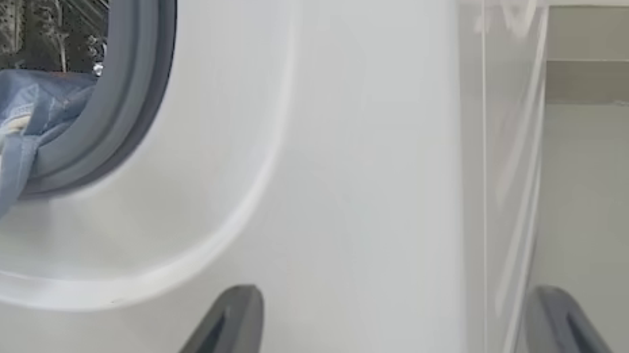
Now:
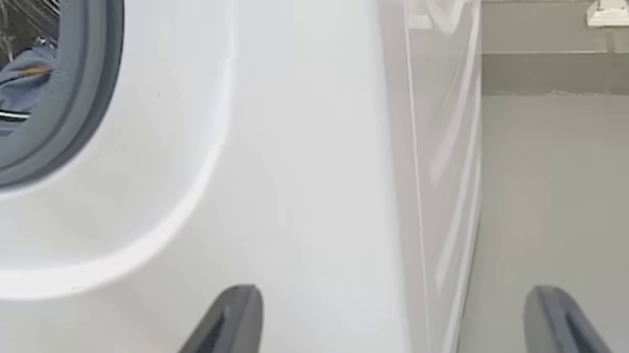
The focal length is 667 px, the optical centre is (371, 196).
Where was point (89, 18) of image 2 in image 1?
[140, 13]
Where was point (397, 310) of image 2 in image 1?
[457, 342]
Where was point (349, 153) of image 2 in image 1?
[415, 171]
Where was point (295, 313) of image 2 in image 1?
[342, 334]
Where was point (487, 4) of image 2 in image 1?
[554, 9]
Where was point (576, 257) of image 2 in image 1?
out of view
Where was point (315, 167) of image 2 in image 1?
[377, 185]
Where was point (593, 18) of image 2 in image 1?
out of view
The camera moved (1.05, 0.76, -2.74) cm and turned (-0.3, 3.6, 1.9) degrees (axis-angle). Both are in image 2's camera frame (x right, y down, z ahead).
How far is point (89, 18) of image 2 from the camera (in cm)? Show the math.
Match in image 1: (140, 13)
Lens distortion: small
Without the rotation = (140, 13) rotated by (0.3, -3.6, -1.9) degrees = (85, 13)
Parallax in y = 13 − 18 = -5 px, too small to triangulate
Depth ≈ 30.6 cm
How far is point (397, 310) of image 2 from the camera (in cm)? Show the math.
Match in image 1: (457, 342)
Lens distortion: small
Without the rotation = (457, 342) rotated by (0.3, -3.6, -1.9) degrees = (419, 335)
Parallax in y = 335 − 310 = 25 px
Pixels from centre = 335 − 196 = 139 px
Depth = (focal length × move down − pixels from centre × move ahead) / parallax = (667 × 0.76 − 139 × (-2.74)) / 25 = (506.92 − (-380.86)) / 25 = 887.78 / 25 = 35.5 cm
